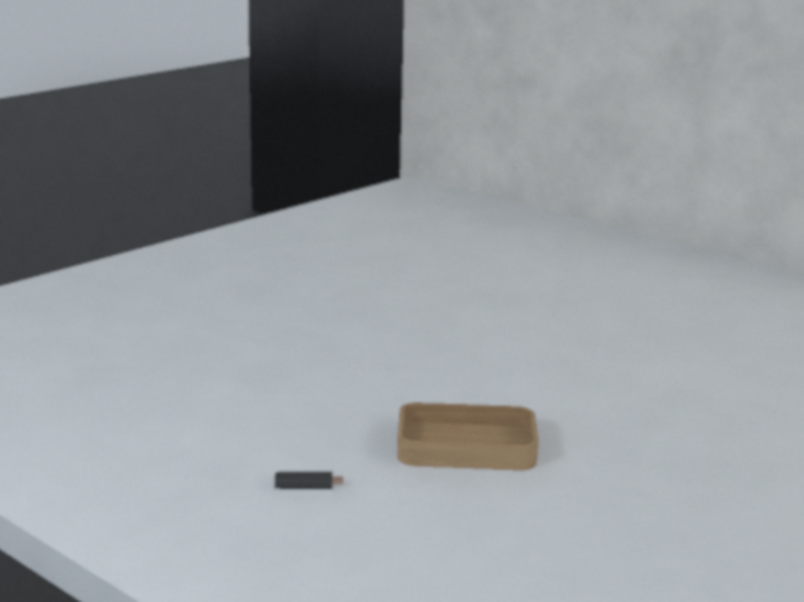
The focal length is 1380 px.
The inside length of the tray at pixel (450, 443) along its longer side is 0.089 m.
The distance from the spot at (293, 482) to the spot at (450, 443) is 0.110 m.
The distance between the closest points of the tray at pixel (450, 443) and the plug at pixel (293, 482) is 0.049 m.
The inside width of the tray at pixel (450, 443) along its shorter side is 0.061 m.
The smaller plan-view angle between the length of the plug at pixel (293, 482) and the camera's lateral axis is 4 degrees.
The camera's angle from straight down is 70 degrees.
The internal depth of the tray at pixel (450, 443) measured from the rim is 0.014 m.
